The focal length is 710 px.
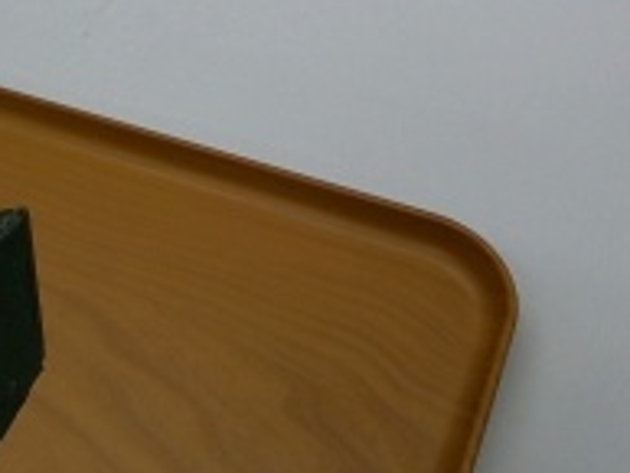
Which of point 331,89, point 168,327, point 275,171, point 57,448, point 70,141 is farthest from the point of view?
point 331,89

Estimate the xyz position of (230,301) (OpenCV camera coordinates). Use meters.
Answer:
(-0.028, 0.021, 0.231)

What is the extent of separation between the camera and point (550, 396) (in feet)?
0.691

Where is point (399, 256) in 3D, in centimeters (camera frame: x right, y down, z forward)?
(2.8, 0.6, 24.3)

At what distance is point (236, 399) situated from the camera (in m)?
0.209

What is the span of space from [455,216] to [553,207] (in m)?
0.036

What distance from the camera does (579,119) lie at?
11.44 inches

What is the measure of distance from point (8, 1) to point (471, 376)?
1.014 ft

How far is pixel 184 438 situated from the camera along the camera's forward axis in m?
0.201

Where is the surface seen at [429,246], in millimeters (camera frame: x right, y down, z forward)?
(38, 3, 243)

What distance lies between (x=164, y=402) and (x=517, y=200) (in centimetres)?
14.3

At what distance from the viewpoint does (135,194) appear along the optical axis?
0.867 ft

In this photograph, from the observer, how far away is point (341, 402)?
0.207 meters

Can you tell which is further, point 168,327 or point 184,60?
point 184,60

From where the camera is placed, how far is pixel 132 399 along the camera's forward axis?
209mm

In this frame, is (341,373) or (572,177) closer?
(341,373)

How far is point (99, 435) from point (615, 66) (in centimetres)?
25.9

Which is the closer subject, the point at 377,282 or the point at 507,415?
the point at 507,415

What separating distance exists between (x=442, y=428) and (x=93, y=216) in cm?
14.2

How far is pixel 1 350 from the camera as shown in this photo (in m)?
0.084

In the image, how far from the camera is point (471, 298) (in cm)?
23.1

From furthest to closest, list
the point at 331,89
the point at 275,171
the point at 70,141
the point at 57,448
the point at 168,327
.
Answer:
the point at 331,89
the point at 70,141
the point at 275,171
the point at 168,327
the point at 57,448

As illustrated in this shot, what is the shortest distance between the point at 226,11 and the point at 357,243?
16.8 cm
